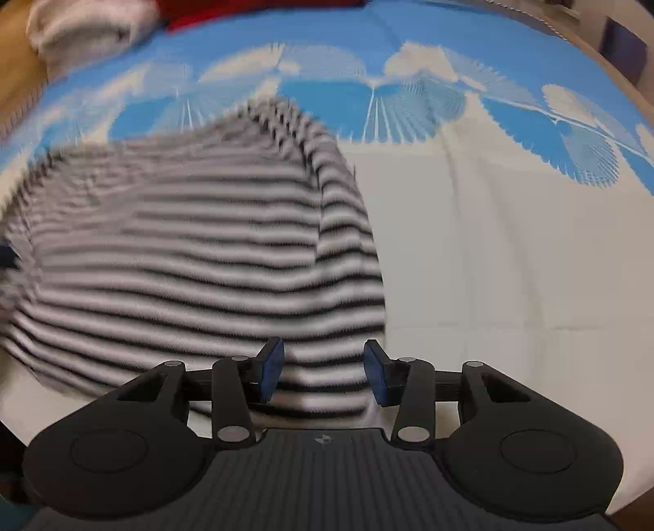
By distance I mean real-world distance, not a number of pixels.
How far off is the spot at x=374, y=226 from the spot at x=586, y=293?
Straight line: 8 inches.
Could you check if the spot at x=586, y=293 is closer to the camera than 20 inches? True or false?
True.
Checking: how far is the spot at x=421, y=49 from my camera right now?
Roughly 16 inches from the viewpoint.
